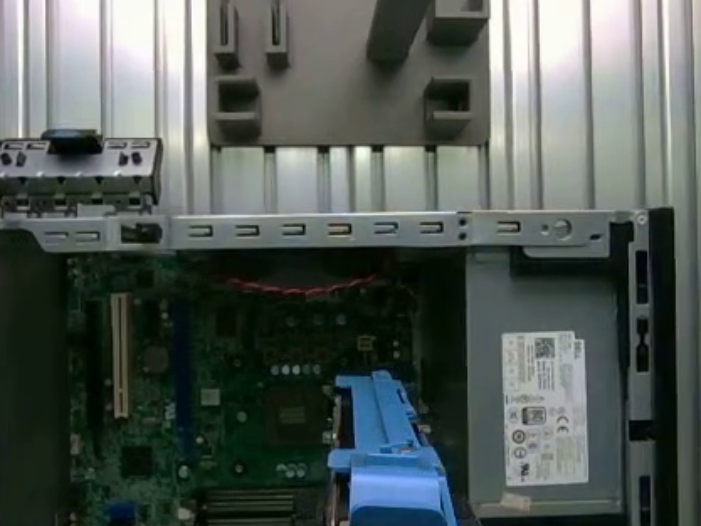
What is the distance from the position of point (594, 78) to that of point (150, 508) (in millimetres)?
454

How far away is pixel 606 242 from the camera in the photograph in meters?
0.325

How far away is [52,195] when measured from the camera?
0.356m

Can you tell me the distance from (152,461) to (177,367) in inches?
2.71

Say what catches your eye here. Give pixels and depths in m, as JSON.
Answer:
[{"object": "motherboard", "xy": [229, 394], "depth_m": 0.468}, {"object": "grey power-supply box", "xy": [550, 293], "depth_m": 0.337}]

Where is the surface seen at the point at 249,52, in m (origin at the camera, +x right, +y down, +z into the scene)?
(-0.073, -0.153, 0.483)

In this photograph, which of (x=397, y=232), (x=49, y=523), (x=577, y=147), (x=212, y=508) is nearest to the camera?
(x=397, y=232)

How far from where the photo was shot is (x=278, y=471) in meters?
0.469

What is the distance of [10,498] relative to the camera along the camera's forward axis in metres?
0.338

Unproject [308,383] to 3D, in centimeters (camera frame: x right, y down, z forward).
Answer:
(-3.0, 8.6, 47.0)

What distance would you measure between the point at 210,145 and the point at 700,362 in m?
0.403

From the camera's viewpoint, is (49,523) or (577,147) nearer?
(49,523)

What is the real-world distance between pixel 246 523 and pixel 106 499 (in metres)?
0.100

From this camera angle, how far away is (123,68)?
488 mm

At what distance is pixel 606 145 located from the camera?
0.503 metres

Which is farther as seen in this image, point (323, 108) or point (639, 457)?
point (323, 108)

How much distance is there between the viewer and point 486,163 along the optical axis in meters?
0.500

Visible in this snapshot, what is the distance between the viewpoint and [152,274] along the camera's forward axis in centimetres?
46.7
